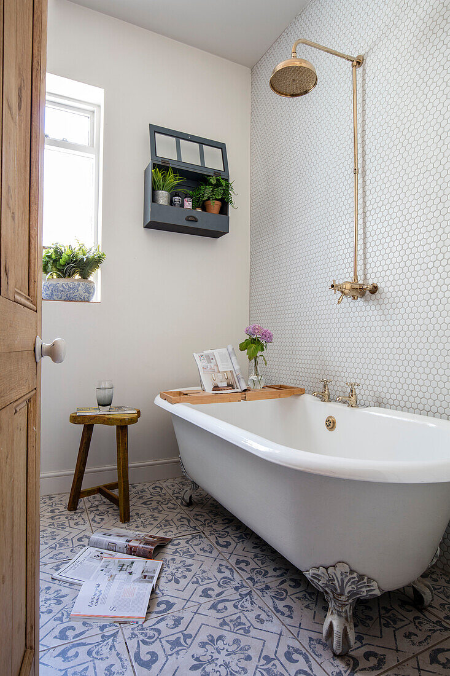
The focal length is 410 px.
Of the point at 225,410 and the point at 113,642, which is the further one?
the point at 225,410

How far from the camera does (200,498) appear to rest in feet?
7.47

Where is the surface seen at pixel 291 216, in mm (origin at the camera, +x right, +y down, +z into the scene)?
(417, -763, 2562)

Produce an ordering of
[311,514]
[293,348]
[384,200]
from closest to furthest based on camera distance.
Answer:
[311,514] < [384,200] < [293,348]

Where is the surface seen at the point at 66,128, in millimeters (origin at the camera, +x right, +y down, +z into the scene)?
(-1032, -1366, 2652)

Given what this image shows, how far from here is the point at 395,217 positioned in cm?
183

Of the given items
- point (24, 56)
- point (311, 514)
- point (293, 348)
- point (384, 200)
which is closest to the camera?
point (24, 56)

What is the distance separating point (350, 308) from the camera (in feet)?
6.76

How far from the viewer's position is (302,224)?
245cm

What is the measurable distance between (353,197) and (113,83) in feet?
5.53

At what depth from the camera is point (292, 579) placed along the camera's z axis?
1.51m

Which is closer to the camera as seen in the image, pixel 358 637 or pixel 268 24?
pixel 358 637

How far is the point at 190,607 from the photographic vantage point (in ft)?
4.36

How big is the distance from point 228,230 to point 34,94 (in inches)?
80.6

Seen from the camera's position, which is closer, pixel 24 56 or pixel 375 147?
pixel 24 56

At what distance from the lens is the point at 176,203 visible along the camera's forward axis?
2613 millimetres

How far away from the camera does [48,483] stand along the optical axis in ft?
7.51

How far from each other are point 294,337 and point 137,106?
5.89ft

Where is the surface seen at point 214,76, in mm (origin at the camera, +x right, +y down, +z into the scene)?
(-75, -1866, 2908)

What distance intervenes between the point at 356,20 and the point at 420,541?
2364mm

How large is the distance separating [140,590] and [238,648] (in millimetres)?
405

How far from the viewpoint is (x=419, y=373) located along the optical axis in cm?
169

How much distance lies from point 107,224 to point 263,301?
1.13 m
